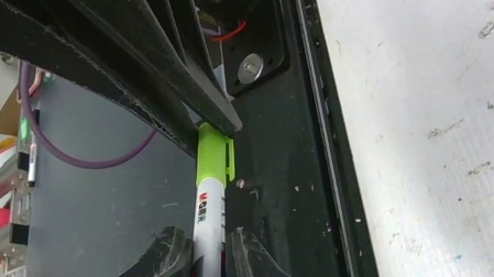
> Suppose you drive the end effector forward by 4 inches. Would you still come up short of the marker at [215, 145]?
No.
